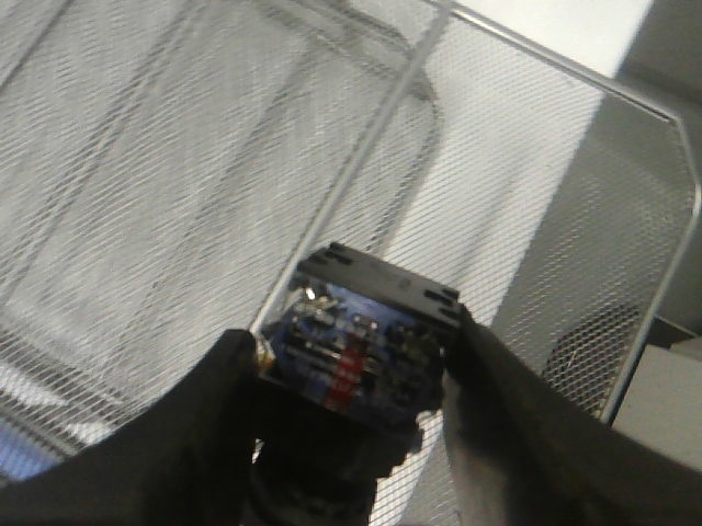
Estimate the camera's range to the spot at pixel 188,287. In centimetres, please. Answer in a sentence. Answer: The spot at pixel 188,287 has a depth from the camera of 33.1 cm.
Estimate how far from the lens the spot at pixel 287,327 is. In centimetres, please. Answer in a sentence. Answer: The distance from the camera to the spot at pixel 287,327 is 11.0 cm.
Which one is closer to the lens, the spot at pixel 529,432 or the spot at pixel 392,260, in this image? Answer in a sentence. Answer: The nearer to the camera, of the spot at pixel 529,432 and the spot at pixel 392,260, is the spot at pixel 529,432.
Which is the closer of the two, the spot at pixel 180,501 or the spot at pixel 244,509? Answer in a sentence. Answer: Of the spot at pixel 180,501 and the spot at pixel 244,509, the shallower in depth is the spot at pixel 180,501.
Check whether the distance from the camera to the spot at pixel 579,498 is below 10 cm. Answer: yep
